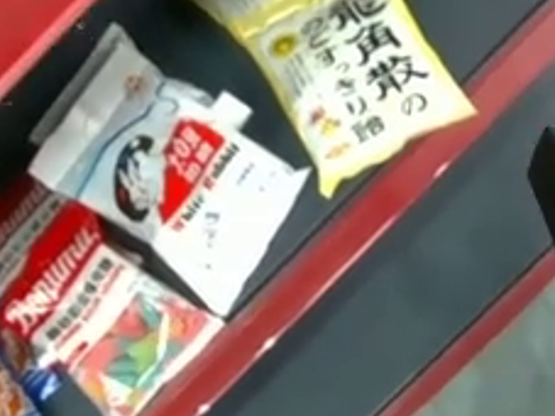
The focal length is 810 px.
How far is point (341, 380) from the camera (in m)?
0.984
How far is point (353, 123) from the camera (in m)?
0.642
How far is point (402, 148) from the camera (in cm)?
63.5
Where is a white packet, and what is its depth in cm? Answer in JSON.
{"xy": [145, 152], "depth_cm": 68.5}
